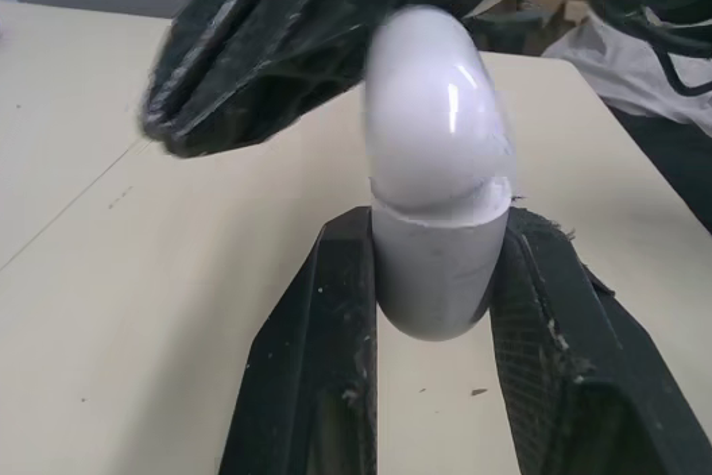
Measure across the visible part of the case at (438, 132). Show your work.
True size ≈ 5.1 cm
Endpoints: (429, 8), (454, 337)
Size in pixels = √((454 - 429)² + (337 - 8)²) = 330 px
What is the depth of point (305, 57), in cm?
8.4
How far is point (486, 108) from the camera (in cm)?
7.1
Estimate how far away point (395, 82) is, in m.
0.07
